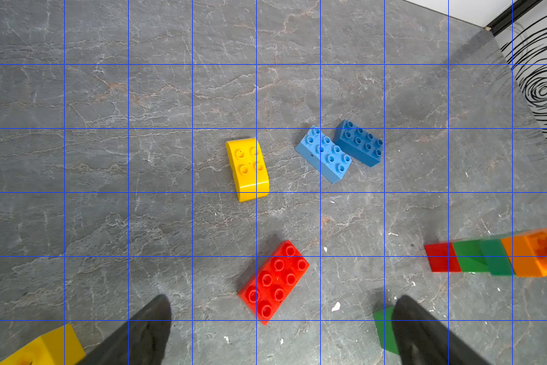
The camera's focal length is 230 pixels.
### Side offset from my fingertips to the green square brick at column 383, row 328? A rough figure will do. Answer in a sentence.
For the fingers to line up with the green square brick at column 383, row 328, the hand should shift 10 cm to the right.

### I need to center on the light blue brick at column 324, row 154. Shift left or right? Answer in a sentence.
The lateral correction needed for the light blue brick at column 324, row 154 is to the right.

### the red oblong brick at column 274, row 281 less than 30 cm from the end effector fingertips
Yep.

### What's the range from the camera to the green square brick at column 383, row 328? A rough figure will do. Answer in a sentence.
In this image, the depth of the green square brick at column 383, row 328 is roughly 24 cm.

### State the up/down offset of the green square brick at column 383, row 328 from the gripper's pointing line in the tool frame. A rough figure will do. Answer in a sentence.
Aligning the fingers with the green square brick at column 383, row 328, as seen in the wrist camera, takes a vertical move of 16 cm down.

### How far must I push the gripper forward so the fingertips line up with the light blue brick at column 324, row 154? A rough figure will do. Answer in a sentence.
The forward offset of the light blue brick at column 324, row 154 from the gripper's fingertips along the tool axis is 19 cm.

